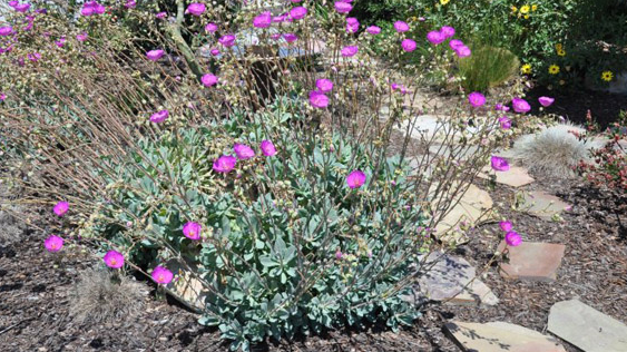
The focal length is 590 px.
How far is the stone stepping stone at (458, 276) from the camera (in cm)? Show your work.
Edge pixels: (419, 292), (498, 299)
Actual size ~ 38.1 cm
Size in the image = sqrt((498 - 419)**2 + (299 - 292)**2) = 79 px
Distance from the camera = focal length * actual size / size in the image = 590 * 38.1 / 79 = 284.5 cm
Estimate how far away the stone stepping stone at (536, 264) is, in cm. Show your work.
Edge pixels: (499, 249), (564, 251)
Actual size ~ 33.5 cm
Size in the image = sqrt((564 - 499)**2 + (251 - 249)**2) = 65 px
Distance from the camera = focal length * actual size / size in the image = 590 * 33.5 / 65 = 304.1 cm
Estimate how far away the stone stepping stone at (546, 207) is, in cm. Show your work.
Edge pixels: (517, 192), (568, 210)
Actual size ~ 32.1 cm
Size in the image = sqrt((568 - 517)**2 + (210 - 192)**2) = 54 px
Distance from the camera = focal length * actual size / size in the image = 590 * 32.1 / 54 = 350.7 cm
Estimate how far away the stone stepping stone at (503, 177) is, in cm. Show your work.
Edge pixels: (482, 168), (533, 181)
Actual size ~ 35.2 cm
Size in the image = sqrt((533 - 482)**2 + (181 - 168)**2) = 53 px
Distance from the camera = focal length * actual size / size in the image = 590 * 35.2 / 53 = 391.8 cm
